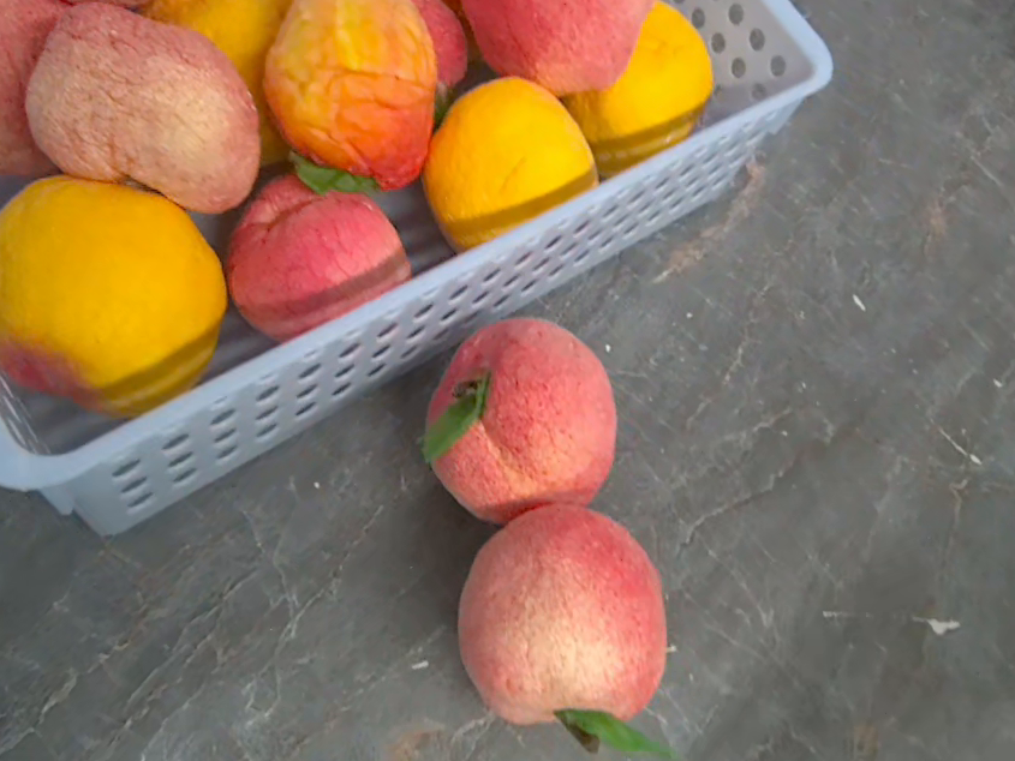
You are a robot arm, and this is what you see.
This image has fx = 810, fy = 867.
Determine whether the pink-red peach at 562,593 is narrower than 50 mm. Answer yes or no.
no
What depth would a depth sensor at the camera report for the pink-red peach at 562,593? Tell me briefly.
It's roughly 235 mm from the lens.
